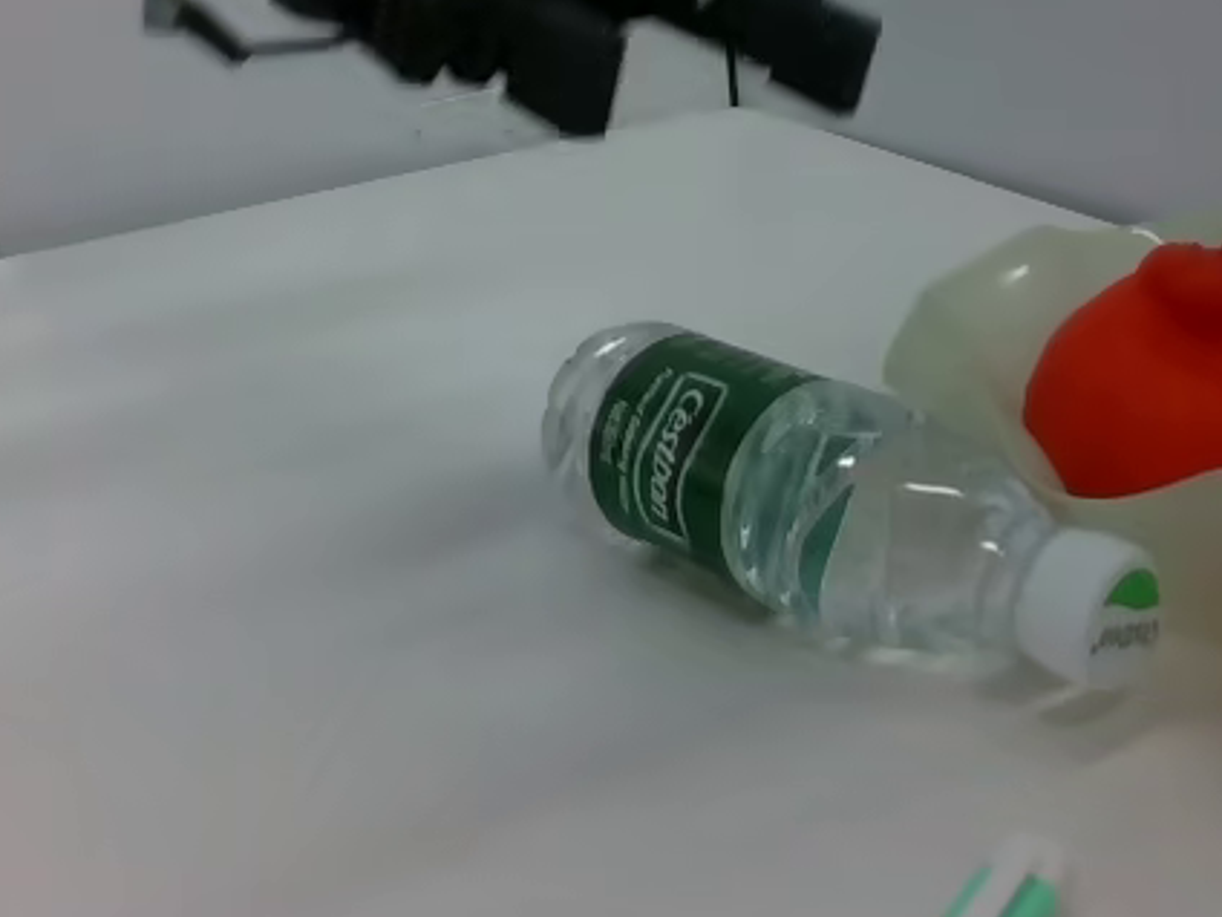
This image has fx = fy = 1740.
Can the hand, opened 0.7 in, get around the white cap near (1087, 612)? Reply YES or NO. NO.
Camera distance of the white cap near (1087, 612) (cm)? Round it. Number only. 36
